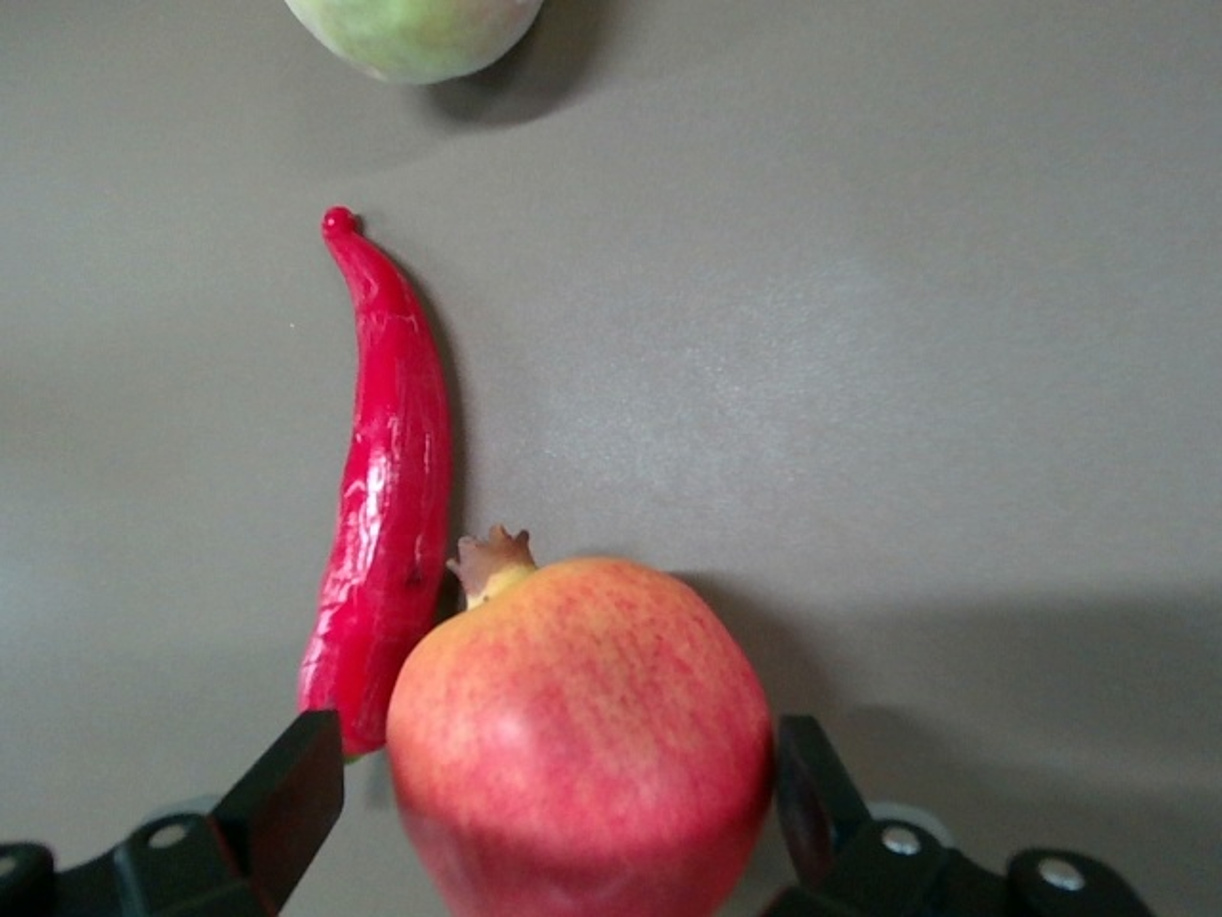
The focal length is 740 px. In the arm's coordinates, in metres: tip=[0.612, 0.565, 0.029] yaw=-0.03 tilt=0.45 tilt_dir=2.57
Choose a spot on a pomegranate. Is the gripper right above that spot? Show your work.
Pomegranate: at (573, 738)
Going straight down, the gripper lands at: (567, 730)
Error right in the image ≈ 0.020 m
Error up in the image ≈ 0.010 m
Image right, in the arm's axes = (cos(yaw), sin(yaw)) = (cos(-0.03), sin(-0.03)) = (1.000, -0.030)
Image up, in the arm's axes = (-sin(yaw), cos(yaw)) = (0.030, 1.000)
Move = error right × image right + error up × image up = 0.020 × (1.000, -0.030) + 0.010 × (0.030, 1.000) = (0.020, 0.009) m
New position = tip + move = (0.612, 0.565) + (0.020, 0.009) = (0.632, 0.574) m
Length of the move = √(0.020² + 0.009²) = 0.022 m
Lined up (within 0.02 m)? 0.022 ≥ 0.02, so no
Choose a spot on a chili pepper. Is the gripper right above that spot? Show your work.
Chili pepper: at (382, 497)
Going straight down, the gripper lands at: (567, 730)
Error right in the image ≈ -0.055 m
Error up in the image ≈ 0.053 m
Image right, in the arm's axes = (cos(yaw), sin(yaw)) = (cos(-0.03), sin(-0.03)) = (1.000, -0.030)
Image up, in the arm's axes = (-sin(yaw), cos(yaw)) = (0.030, 1.000)
Move = error right × image right + error up × image up = -0.055 × (1.000, -0.030) + 0.053 × (0.030, 1.000) = (-0.053, 0.055) m
New position = tip + move = (0.612, 0.565) + (-0.053, 0.055) = (0.559, 0.620) m
Length of the move = √((-0.053)² + 0.055²) = 0.076 m
Lined up (within 0.02 m)? 0.076 ≥ 0.02, so no
